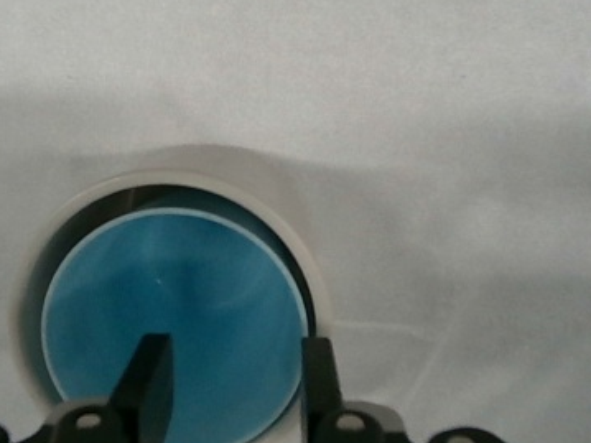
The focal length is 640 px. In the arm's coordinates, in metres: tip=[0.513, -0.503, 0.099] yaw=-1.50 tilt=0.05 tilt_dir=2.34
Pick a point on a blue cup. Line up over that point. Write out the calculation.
Blue cup: pixel (188, 265)
Where the gripper would land: (246, 335)
Offset right in the picture ~ -0.020 m
Offset up in the picture ~ 0.017 m
Picture right, in the arm's axes = (cos(yaw), sin(yaw)) = (cos(-1.50), sin(-1.50)) = (0.071, -0.997)
Picture up, in the arm's axes = (-sin(yaw), cos(yaw)) = (0.997, 0.071)
Move = offset right * picture right + offset up * picture up = -0.020 * (0.071, -0.997) + 0.017 * (0.997, 0.071) = (0.016, 0.021) m
New position = tip + move = (0.513, -0.503) + (0.016, 0.021) = (0.529, -0.482) m
Length of the move = sqrt(0.016**2 + 0.021**2) = 0.026 m
Lined up already (within 0.02 m)? 0.026 >= 0.02, so no
